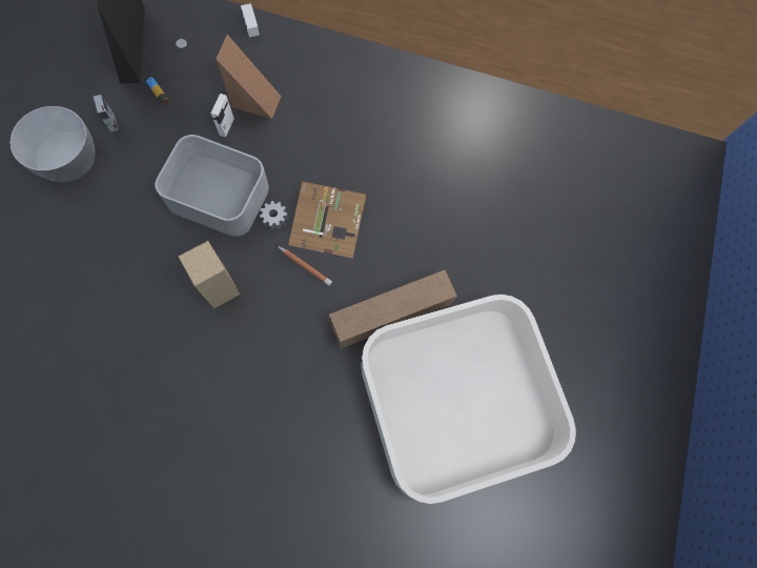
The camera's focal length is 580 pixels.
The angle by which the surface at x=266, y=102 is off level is 60°.
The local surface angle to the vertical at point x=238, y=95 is 0°.
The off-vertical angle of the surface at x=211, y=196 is 90°.
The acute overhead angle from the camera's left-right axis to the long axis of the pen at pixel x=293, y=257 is 36°.
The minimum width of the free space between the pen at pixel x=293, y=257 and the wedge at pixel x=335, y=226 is 9 millimetres.
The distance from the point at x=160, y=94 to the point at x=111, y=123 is 92 millimetres.
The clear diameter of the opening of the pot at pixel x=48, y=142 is 108 millimetres.
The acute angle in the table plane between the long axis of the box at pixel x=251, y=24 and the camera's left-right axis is 73°.
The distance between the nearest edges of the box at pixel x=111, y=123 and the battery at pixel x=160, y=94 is 73 millimetres.
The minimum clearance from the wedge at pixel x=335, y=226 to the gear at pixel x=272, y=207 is 11 millimetres.
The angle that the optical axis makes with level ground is 73°.
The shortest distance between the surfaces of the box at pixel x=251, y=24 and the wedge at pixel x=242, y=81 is 98 millimetres.
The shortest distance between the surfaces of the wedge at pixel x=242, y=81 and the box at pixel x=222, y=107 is 20 millimetres.
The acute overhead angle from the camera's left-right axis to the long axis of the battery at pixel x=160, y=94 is 54°.
